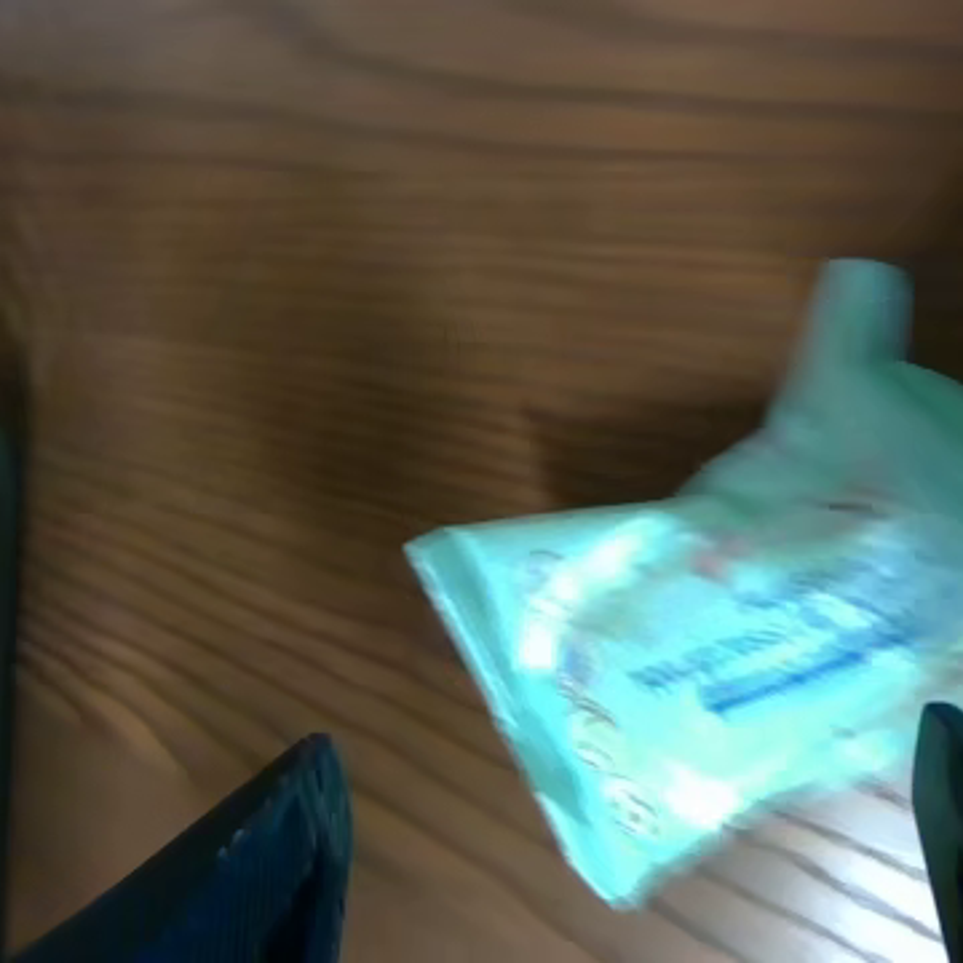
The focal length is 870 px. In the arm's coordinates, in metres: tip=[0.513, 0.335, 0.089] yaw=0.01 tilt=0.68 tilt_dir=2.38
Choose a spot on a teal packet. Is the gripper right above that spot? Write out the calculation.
Teal packet: pixel (712, 637)
Spot straight below the gripper: (762, 708)
Offset right in the image ≈ -0.008 m
Offset up in the image ≈ 0.010 m
Image right, in the arm's axes = (cos(yaw), sin(yaw)) = (cos(0.01), sin(0.01)) = (1.000, 0.010)
Image up, in the arm's axes = (-sin(yaw), cos(yaw)) = (-0.010, 1.000)
Move = offset right × image right + offset up × image up = -0.008 × (1.000, 0.010) + 0.010 × (-0.010, 1.000) = (-0.008, 0.010) m
New position = tip + move = (0.513, 0.335) + (-0.008, 0.010) = (0.505, 0.345) m
Length of the move = √((-0.008)² + 0.010²) = 0.013 m
Lined up (within 0.02 m)? 0.013 < 0.02, so yes
